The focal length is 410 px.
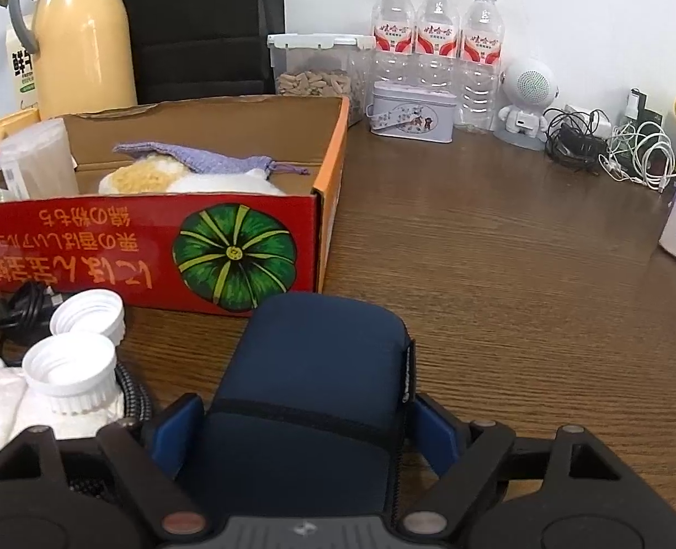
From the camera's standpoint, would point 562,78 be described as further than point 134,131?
Yes

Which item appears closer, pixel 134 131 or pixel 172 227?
pixel 172 227

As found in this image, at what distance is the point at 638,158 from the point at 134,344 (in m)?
0.675

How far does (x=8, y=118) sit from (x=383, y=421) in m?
0.648

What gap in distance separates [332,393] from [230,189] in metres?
0.142

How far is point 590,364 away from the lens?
0.630 ft

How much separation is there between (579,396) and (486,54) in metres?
0.489

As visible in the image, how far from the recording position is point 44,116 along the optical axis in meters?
0.405

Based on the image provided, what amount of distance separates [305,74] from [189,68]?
17.4 cm

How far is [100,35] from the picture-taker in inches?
14.88

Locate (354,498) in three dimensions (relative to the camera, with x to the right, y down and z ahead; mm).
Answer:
(6, 62, 102)

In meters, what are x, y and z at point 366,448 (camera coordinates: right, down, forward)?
(0.009, 0.051, 0.112)

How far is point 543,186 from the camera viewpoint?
1.334 feet

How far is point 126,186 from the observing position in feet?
0.694

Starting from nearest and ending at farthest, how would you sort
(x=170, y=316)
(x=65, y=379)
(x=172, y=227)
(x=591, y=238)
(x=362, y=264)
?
(x=65, y=379)
(x=172, y=227)
(x=170, y=316)
(x=362, y=264)
(x=591, y=238)

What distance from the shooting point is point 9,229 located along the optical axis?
0.178 metres

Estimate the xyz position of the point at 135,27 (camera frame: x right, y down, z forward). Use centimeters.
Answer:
(-28.8, -37.4, 47.3)

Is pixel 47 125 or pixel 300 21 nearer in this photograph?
pixel 47 125

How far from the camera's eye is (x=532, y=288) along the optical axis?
0.248 meters

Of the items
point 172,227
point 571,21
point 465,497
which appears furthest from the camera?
point 571,21

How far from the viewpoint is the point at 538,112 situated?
0.523 m

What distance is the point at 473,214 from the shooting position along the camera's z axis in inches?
12.95

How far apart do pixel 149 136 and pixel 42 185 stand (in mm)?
131
